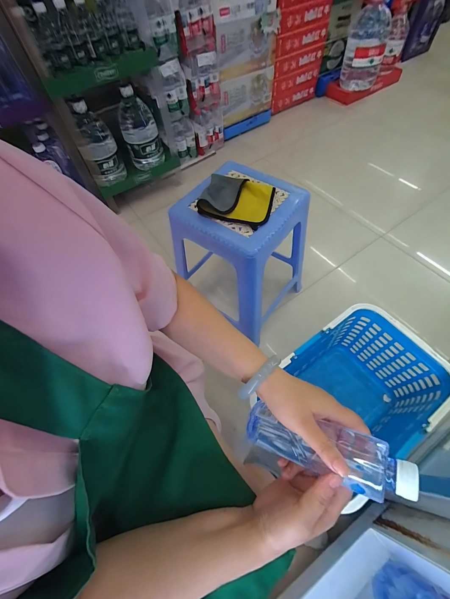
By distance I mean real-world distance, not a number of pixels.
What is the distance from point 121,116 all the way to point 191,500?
4.834ft

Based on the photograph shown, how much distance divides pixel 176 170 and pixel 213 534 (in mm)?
1640

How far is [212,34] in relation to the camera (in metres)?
1.229

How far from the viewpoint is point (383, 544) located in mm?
499

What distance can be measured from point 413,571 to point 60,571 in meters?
0.566

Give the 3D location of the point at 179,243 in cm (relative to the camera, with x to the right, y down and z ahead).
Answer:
(-12.3, -15.0, 69.1)

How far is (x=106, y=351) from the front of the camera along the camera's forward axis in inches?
8.11

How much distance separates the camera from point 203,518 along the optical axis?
0.994 ft

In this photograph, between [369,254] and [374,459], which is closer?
[374,459]

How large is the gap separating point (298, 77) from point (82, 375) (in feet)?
7.426

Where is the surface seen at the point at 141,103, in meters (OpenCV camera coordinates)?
(-0.379, -0.892, 1.177)

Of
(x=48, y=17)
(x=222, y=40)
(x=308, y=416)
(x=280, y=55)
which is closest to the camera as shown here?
(x=308, y=416)

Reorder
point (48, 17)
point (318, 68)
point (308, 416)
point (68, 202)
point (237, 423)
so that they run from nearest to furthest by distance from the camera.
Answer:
point (68, 202) < point (308, 416) < point (237, 423) < point (48, 17) < point (318, 68)

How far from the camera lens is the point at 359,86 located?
186.9 centimetres

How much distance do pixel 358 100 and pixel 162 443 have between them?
2494mm

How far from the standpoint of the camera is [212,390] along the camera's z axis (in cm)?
86.4

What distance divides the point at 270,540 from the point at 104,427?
8.11 inches

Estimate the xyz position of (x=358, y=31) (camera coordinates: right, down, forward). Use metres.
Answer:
(0.840, -1.686, 1.624)

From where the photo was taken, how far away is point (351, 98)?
74.37 inches

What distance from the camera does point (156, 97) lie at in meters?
1.284

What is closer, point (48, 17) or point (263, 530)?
point (263, 530)

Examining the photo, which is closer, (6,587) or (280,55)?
(6,587)

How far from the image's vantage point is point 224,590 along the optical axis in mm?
292
